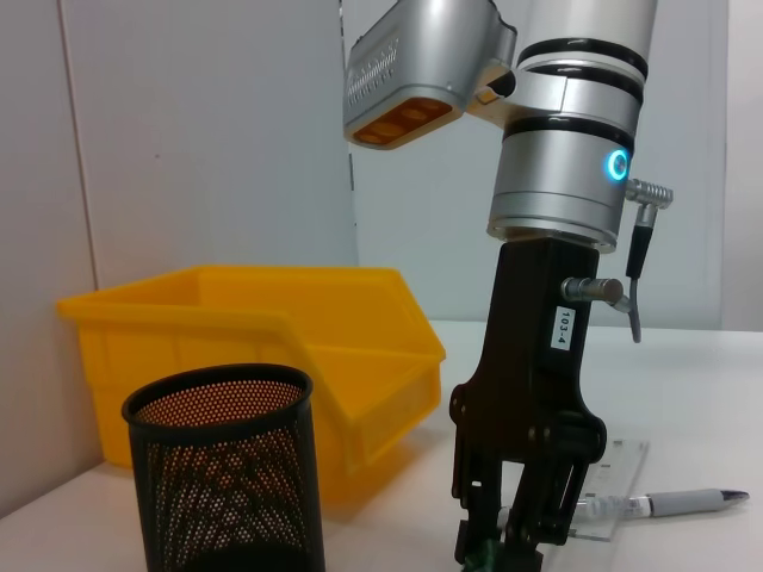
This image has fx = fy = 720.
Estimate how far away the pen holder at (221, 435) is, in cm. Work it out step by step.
Real size: about 7.6 cm
Edges: (134, 478), (315, 465)
Size in the image = sqrt((315 - 134)^2 + (478 - 465)^2) = 181 px
Distance from the camera = focal length * real size / size in the image = 720 * 7.6 / 181 = 30.2 cm
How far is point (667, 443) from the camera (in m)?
0.480
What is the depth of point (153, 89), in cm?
56.2
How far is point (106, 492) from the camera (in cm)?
46.7
